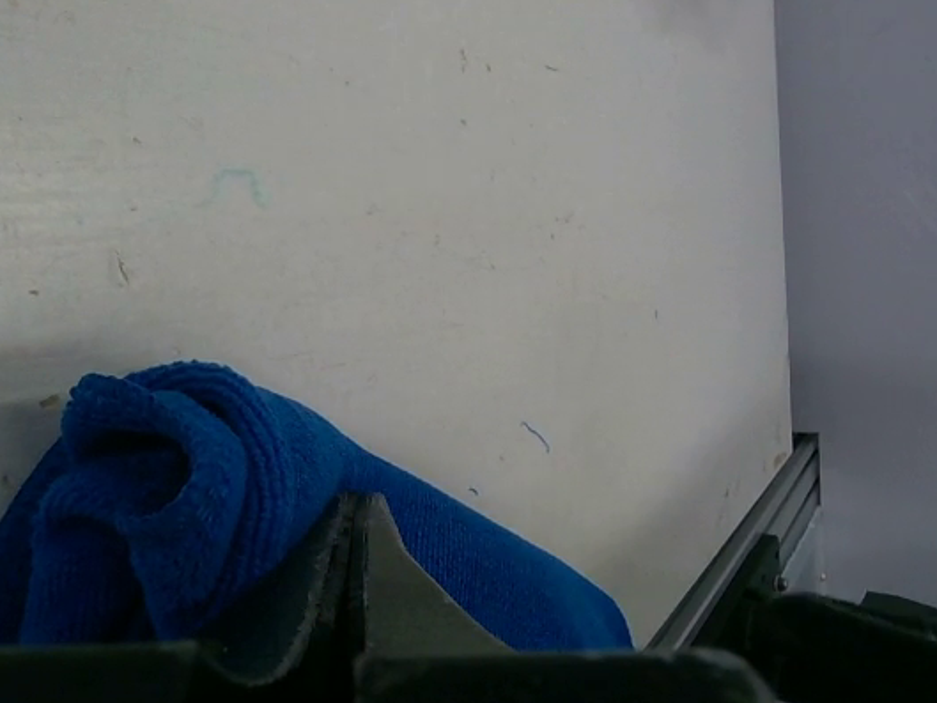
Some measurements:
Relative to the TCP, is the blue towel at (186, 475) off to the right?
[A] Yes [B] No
B
